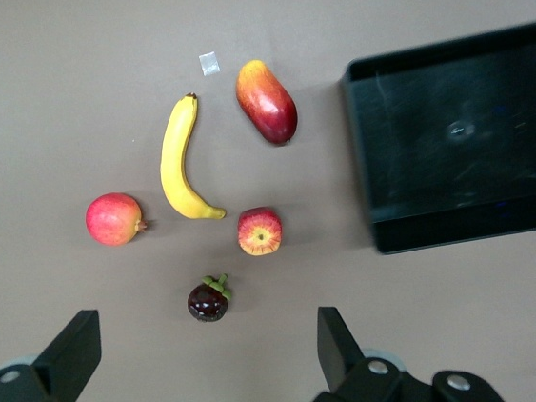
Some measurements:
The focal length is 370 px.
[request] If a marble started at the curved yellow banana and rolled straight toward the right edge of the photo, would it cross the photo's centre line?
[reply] Yes
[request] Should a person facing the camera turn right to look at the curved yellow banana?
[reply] Yes
